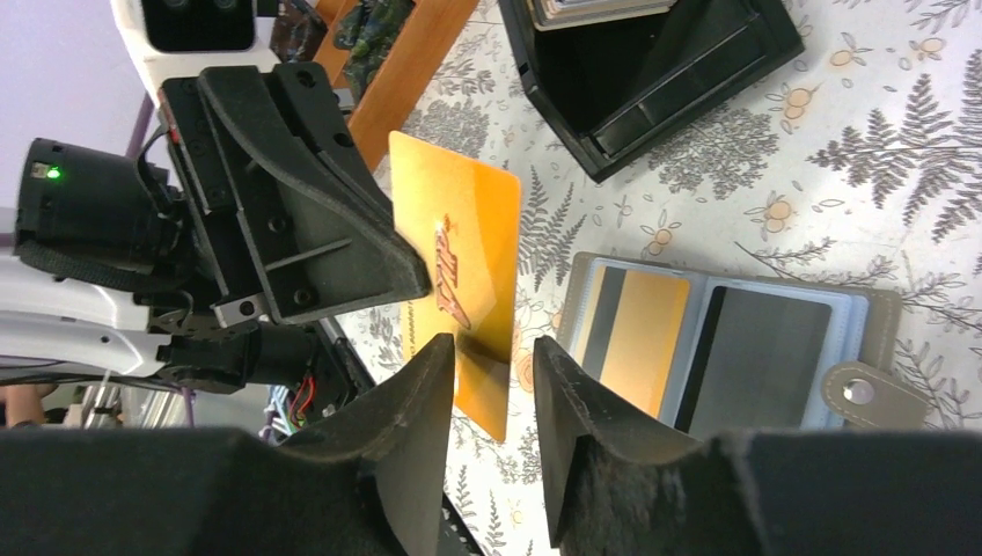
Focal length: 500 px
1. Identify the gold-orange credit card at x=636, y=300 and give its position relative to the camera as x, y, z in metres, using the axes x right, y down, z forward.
(0.076, 0.009, 0.273)
